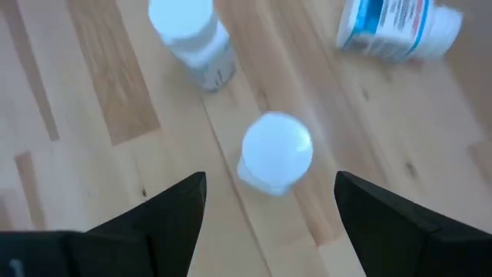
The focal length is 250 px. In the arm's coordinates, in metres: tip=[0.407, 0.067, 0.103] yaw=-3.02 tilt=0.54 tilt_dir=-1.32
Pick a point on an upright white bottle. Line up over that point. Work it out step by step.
Upright white bottle: at (274, 156)
Going straight down, the gripper lands at: (273, 184)
Gap right in the image: about 0.001 m
Gap up in the image: about 0.015 m
Image right, in the arm's axes = (cos(yaw), sin(yaw)) = (cos(-3.02), sin(-3.02)) = (-0.993, -0.121)
Image up, in the arm's axes = (-sin(yaw), cos(yaw)) = (0.121, -0.993)
Move = gap right * image right + gap up * image up = 0.001 * (-0.993, -0.121) + 0.015 * (0.121, -0.993) = (0.001, -0.015) m
New position = tip + move = (0.407, 0.067) + (0.001, -0.015) = (0.408, 0.052) m
Distance to move = sqrt(0.001^2 + (-0.015)^2) = 0.015 m
Already lined up (within 0.02 m)? 0.015 < 0.02, so yes
